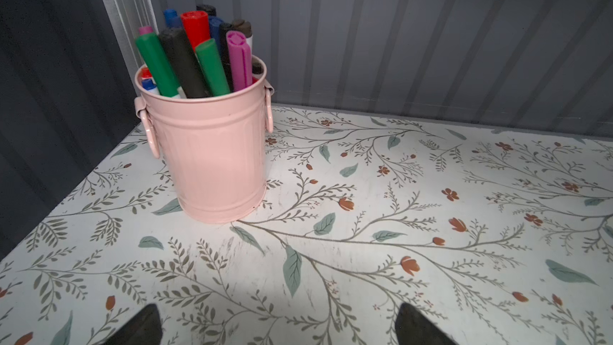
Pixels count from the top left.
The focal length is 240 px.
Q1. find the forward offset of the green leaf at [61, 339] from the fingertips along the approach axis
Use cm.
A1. It's 3.5 centimeters.

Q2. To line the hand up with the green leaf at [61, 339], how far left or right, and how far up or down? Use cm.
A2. Roughly 14.4 centimeters to the left and 7.4 centimeters down.

